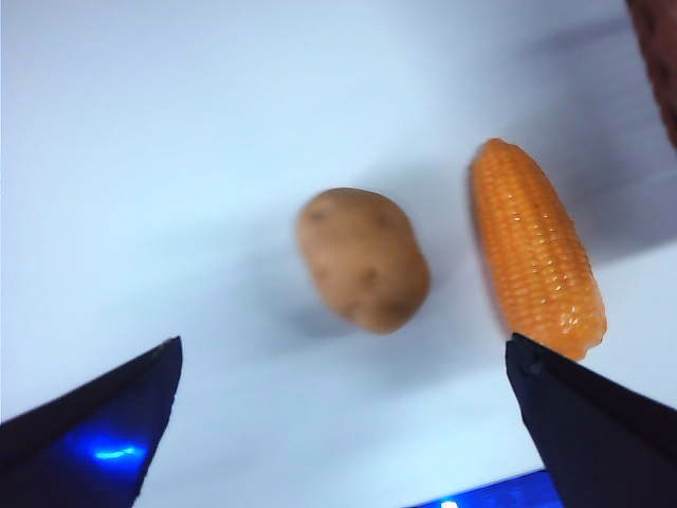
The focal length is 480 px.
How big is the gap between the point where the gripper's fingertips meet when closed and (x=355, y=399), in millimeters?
171

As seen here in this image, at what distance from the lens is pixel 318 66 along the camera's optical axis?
0.359 meters

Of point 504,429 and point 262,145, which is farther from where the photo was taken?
point 262,145

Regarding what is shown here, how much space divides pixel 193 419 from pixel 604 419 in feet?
0.228

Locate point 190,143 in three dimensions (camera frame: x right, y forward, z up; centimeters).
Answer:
(-11.4, 35.3, 8.2)

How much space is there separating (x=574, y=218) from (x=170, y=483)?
302 millimetres

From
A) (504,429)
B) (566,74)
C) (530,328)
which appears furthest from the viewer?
(566,74)

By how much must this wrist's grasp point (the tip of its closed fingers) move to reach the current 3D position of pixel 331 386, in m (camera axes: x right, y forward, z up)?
(-0.009, 0.162, -0.054)

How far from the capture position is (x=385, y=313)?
0.864ft

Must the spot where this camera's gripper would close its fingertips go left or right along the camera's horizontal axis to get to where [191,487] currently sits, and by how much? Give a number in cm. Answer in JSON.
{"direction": "left", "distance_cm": 2.7}

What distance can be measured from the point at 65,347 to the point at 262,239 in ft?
0.469

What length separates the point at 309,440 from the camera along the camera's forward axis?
289 mm

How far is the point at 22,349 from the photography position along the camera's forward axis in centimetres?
31.1

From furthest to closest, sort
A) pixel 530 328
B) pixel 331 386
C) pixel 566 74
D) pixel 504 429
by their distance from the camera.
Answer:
pixel 566 74 → pixel 331 386 → pixel 530 328 → pixel 504 429

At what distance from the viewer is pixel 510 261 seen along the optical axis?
0.268 metres

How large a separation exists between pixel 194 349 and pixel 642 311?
283mm

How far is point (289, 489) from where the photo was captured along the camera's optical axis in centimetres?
28.5

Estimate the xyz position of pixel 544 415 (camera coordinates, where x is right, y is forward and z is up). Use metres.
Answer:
(0.036, 0.088, -0.029)

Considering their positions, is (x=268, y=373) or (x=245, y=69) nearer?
(x=268, y=373)

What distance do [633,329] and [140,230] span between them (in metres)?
0.329

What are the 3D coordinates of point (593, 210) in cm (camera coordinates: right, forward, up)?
(16.1, 31.4, 2.9)

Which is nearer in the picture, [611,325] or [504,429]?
[504,429]

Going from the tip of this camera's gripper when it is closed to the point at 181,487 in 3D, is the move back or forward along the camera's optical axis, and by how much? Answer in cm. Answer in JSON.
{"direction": "back", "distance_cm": 5.3}

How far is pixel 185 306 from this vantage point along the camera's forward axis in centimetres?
31.2

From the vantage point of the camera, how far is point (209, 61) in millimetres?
368

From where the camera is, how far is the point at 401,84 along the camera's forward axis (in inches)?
13.68

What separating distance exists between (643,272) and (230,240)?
0.882 ft
